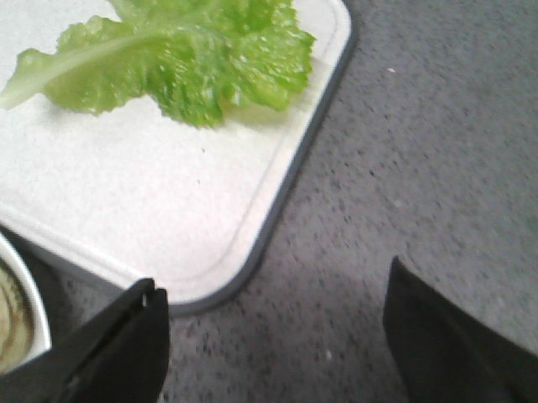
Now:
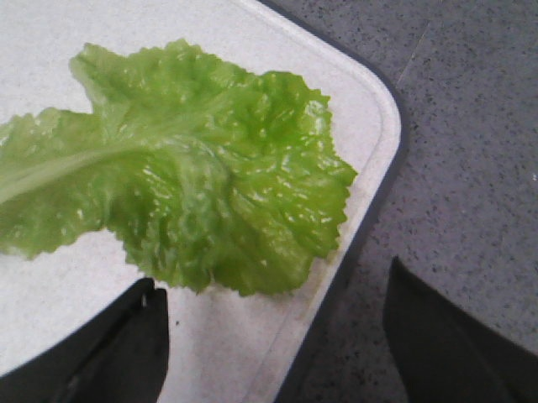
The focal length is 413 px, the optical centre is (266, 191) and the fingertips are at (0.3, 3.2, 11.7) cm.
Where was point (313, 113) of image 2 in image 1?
[282, 11]
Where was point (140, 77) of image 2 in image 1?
out of view
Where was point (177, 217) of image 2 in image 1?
[193, 82]
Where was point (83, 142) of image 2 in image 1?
[121, 35]
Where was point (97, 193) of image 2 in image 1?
[135, 69]
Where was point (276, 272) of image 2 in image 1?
[267, 105]
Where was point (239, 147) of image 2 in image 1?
[230, 32]
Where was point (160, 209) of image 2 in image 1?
[180, 80]
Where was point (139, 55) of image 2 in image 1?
out of view
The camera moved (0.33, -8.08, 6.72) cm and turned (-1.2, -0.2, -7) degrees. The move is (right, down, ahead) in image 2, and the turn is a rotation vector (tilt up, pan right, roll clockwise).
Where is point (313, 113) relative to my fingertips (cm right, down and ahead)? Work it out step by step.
In image 1: (282, 11)
Lens distortion: small
Corrected for the turn = (282, 11) rotated by (1.2, 0.2, 7) degrees = (306, 4)
Shift in y = 4 - 113 = -109 px
Pixels from centre = 4 - 191 = -187 px
Depth = (focal length * move down - pixels from centre * move ahead) / shift = (413 * (-8.08) - (-187) * 6.72) / (-109) = (-3337.04 - (-1256.64)) / (-109) = -2080.4 / (-109) = 19.1 cm
Right of the camera = (x - centre x) * depth / focal length = (313 - 266) * 19.1 / 413 = 2.2 cm
Down from the camera = (y - centre y) * depth / focal length = (113 - 191) * 19.1 / 413 = -3.6 cm
Offset = (right, down, depth) - fingertips = (2.2, -3.6, 19.1) - (0.3, 3.2, 11.7) = (1.9, -6.8, 7.4) cm
Would the fingertips close on that exact spot? no
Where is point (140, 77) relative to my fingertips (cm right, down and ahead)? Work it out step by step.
In image 1: out of view, so can't triangulate
Depth ≈ 18.0 cm
Right of the camera = (x - centre x) * depth / focal length = (140 - 266) * 18.0 / 413 = -5.5 cm
Down from the camera = (y - centre y) * depth / focal length = (77 - 191) * 18.0 / 413 = -5.0 cm
Offset = (right, down, depth) - fingertips = (-5.5, -5.0, 18.0) - (0.3, 3.2, 11.7) = (-5.8, -8.2, 6.3) cm
Would the fingertips close on that exact spot? no
